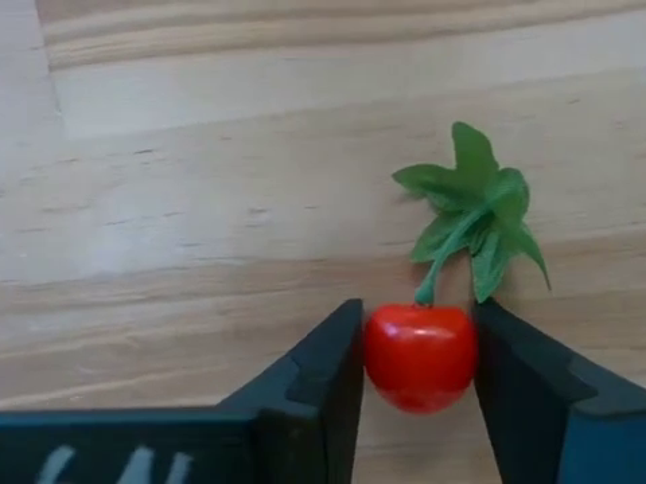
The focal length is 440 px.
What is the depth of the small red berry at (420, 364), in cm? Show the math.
True size: about 2.4 cm
Opposite edges: (420, 305), (420, 413)
Size in the image = 413 - 305 = 108 px
Distance from the camera = focal length * true size / size in the image = 440 * 2.4 / 108 = 9.8 cm
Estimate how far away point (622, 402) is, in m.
0.058
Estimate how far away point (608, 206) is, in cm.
10.0
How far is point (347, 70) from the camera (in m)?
0.100
